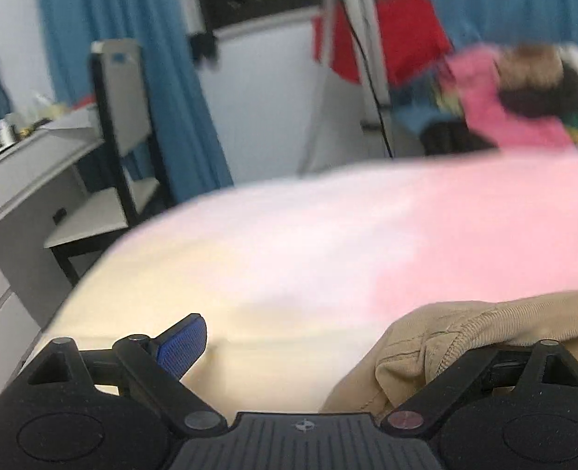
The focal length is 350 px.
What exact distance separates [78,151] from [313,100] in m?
0.970

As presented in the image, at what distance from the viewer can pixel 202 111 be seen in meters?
1.453

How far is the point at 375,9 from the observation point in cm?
83.2

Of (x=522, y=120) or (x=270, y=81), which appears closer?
(x=522, y=120)

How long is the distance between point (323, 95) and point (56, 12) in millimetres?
1482

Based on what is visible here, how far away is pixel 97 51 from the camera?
74.2cm

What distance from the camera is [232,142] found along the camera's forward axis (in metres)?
1.583

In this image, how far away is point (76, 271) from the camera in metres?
1.194

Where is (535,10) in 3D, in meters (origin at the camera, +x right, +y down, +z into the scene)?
(1.021, -0.946, 0.940)

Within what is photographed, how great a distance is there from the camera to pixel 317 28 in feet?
3.599

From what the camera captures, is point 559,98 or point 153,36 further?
point 153,36

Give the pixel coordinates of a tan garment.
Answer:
[511, 320]

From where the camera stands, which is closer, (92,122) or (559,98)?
(559,98)

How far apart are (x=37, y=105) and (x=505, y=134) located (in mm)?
1724

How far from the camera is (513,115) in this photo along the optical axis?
84.9 cm

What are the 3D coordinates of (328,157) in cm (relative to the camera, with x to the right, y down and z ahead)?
(17.4, -33.8, 149.2)

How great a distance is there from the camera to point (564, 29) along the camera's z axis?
0.942 meters

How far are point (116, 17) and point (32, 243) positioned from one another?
1.066 m
